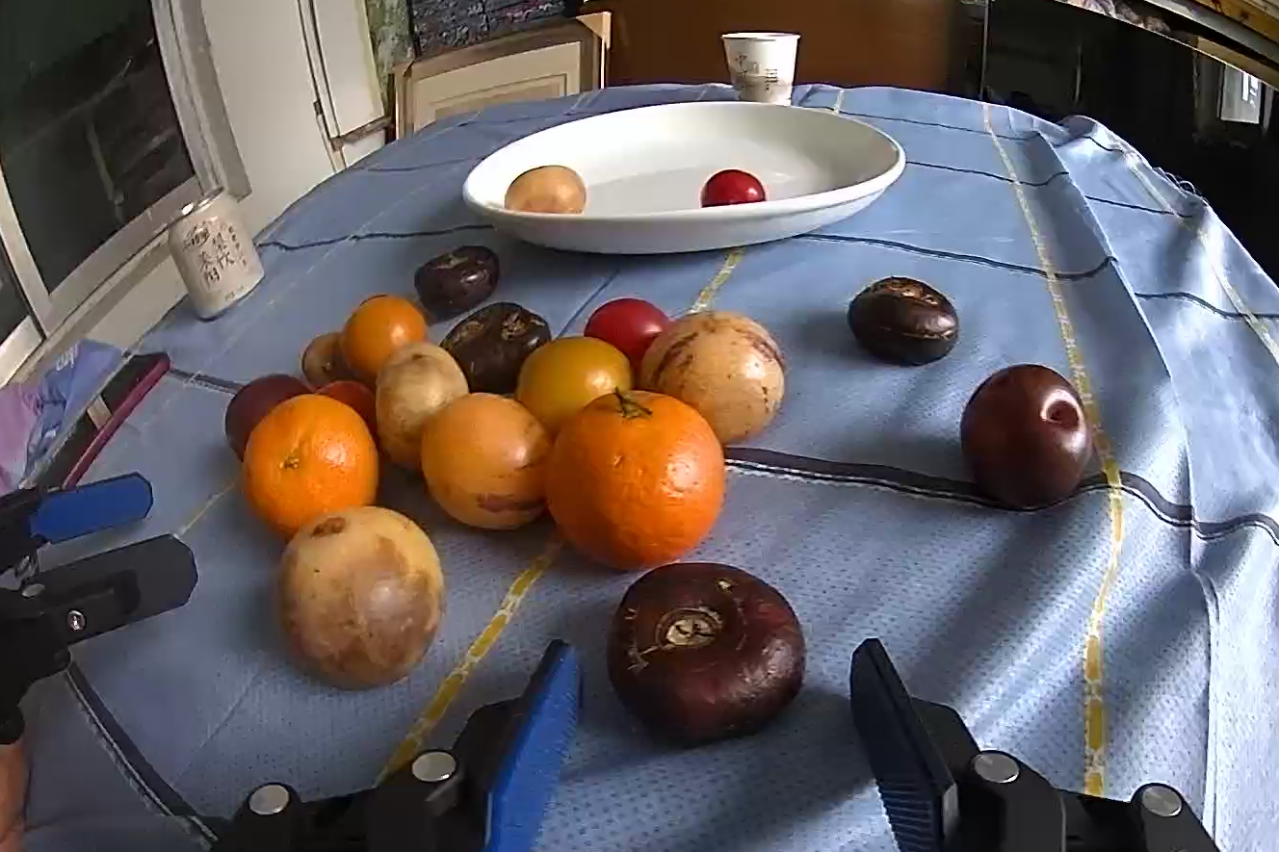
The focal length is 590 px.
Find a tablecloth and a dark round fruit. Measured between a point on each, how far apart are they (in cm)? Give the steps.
Tablecloth: pixel (908, 540), depth ~ 15.6 cm
Dark round fruit: pixel (706, 651), depth ~ 11.6 cm
Difference across the image ~ 5.8 cm
Depth difference = 15.6 - 11.6 = 4.0 cm
Straight-line distance = sqrt(difference across the image**2 + depth difference**2) = sqrt(5.8**2 + 4.0**2) = 7.0 cm
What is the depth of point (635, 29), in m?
1.067
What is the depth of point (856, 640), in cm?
13.7
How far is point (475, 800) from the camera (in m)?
0.069
